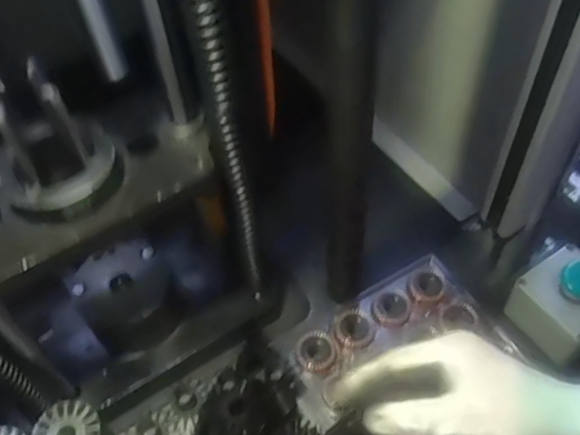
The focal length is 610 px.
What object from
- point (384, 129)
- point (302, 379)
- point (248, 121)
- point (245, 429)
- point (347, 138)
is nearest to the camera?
point (347, 138)

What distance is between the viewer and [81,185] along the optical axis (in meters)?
0.40

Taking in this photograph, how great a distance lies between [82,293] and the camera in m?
0.54

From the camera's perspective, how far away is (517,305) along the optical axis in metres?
0.57

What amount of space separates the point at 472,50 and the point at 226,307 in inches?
13.28

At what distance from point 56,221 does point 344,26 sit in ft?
0.74

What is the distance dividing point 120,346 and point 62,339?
63mm

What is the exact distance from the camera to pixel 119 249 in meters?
0.56

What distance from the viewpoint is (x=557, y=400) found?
35.8 centimetres

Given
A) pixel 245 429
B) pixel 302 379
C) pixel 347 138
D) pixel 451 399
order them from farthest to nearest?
pixel 302 379
pixel 245 429
pixel 347 138
pixel 451 399

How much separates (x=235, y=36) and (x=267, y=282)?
0.24 meters

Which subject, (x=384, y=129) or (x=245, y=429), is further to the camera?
(x=384, y=129)

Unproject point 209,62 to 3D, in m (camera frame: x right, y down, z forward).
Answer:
(-0.050, -0.095, 0.381)

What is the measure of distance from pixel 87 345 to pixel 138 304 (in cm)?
8.3

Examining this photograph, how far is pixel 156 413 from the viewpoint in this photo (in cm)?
55.5

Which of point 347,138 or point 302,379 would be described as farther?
point 302,379

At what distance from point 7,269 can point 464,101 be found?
44.5cm

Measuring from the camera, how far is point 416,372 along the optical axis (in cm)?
37.0

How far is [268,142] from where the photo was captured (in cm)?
64.1

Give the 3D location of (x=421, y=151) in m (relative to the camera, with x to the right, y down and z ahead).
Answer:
(0.151, -0.075, 0.700)

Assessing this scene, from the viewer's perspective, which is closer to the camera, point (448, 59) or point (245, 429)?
point (245, 429)

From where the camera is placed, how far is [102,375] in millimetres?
547

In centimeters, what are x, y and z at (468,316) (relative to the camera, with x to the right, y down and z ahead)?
(17.0, 9.5, 57.2)
